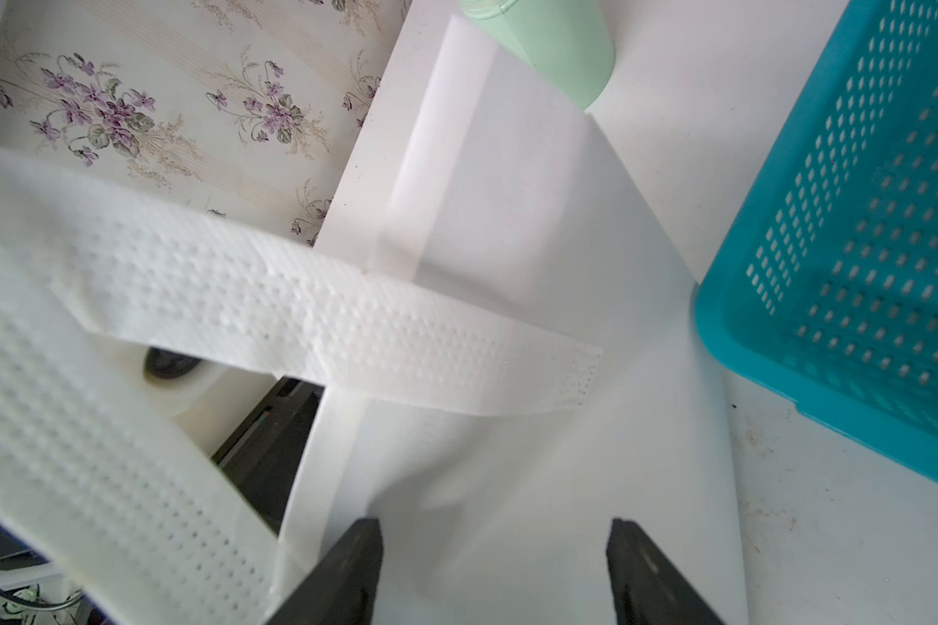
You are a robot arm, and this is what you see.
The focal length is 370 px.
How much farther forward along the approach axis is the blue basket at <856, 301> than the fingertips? Around 170 mm to go.
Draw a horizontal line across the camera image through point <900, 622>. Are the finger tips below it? Nope.
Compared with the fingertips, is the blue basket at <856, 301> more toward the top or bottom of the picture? The blue basket at <856, 301> is nearer the top of the picture than the fingertips.
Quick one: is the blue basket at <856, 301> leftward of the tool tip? nope
